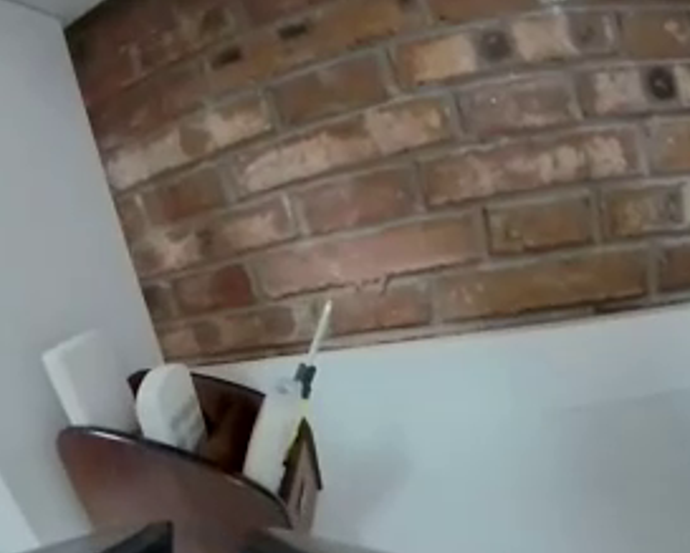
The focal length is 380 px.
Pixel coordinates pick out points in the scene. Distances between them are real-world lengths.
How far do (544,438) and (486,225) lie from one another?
20.3cm

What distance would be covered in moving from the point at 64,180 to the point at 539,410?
1.566 ft

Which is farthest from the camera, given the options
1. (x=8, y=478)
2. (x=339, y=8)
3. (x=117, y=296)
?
(x=339, y=8)

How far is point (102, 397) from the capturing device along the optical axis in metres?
0.21

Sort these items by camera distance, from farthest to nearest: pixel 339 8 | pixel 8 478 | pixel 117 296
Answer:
pixel 339 8, pixel 117 296, pixel 8 478

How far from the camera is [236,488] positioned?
0.590 ft

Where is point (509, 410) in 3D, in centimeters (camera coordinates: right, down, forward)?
(15.7, 11.6, 35.2)

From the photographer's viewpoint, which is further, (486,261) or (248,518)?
(486,261)

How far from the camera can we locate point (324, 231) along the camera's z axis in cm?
41.7

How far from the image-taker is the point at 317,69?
38.4 cm

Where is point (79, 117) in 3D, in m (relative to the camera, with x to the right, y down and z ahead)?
(-0.248, -0.173, 0.312)

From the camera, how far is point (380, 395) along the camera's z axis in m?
0.36

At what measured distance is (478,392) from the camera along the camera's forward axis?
0.35m

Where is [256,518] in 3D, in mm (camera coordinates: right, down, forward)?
(-42, 134, 183)

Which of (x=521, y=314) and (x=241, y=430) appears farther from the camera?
(x=521, y=314)

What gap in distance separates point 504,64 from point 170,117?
1.150 ft

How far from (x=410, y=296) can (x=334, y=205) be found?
0.405 feet

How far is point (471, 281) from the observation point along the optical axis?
1.359 ft

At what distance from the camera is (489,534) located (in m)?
0.23

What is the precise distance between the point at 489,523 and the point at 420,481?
6.3 cm

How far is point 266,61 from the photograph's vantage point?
0.39 metres

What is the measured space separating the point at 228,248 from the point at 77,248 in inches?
7.09

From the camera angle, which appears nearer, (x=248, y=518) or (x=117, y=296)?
(x=248, y=518)
